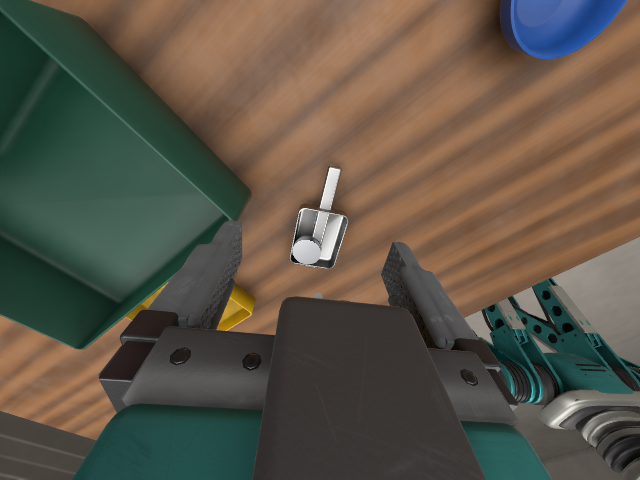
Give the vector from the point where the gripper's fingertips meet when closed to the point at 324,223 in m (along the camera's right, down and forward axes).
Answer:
(0.008, -0.027, 0.136)

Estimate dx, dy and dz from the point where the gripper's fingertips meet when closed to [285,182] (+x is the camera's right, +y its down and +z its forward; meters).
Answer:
(-0.037, -0.073, 0.118)

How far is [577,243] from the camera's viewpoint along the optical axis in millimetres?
336

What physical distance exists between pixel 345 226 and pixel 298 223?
0.06 meters

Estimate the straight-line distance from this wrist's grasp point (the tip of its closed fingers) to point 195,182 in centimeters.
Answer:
11.8

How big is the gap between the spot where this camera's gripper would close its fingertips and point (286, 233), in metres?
0.16

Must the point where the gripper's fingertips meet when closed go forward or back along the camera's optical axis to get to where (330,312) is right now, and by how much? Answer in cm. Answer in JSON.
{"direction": "back", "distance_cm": 10.6}

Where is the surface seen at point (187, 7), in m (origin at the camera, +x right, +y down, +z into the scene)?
(-0.109, -0.191, 0.198)

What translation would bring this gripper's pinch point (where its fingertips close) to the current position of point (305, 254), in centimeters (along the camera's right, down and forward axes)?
(-1.6, 1.2, 14.6)

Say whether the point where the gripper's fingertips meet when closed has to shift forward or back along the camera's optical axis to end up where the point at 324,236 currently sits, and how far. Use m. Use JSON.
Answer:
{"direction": "forward", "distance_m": 0.156}

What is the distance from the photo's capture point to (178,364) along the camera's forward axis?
0.194 feet

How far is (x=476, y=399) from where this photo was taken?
0.06 meters

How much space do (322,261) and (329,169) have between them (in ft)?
0.41

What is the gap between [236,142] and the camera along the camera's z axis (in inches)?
9.95

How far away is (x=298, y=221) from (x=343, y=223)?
56 mm

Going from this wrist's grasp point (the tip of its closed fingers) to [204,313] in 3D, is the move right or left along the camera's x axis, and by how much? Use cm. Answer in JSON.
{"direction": "left", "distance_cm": 4.4}

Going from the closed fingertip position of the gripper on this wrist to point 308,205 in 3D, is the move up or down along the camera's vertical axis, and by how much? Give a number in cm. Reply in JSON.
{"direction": "up", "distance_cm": 4.7}

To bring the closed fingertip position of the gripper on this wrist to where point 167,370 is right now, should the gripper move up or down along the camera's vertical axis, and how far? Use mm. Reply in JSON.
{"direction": "down", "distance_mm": 25}

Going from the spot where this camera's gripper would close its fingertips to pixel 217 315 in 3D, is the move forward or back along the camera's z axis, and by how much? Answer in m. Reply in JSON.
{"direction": "back", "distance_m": 0.046}

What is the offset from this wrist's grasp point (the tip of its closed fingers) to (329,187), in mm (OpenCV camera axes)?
(13, -66, 113)
